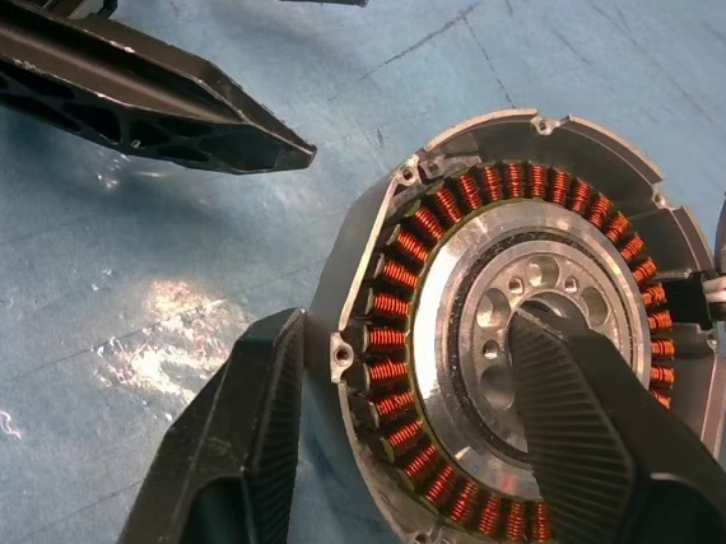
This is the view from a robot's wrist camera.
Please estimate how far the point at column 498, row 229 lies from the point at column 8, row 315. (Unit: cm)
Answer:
approx. 11.3 centimeters
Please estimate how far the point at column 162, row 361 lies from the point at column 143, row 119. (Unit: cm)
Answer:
approx. 5.5 centimeters
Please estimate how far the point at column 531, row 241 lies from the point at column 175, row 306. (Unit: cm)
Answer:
approx. 8.6 centimeters
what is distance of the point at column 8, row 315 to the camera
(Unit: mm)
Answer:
approx. 113 millimeters
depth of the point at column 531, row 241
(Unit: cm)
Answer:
approx. 11.0 centimeters
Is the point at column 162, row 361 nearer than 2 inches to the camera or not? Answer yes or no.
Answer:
no
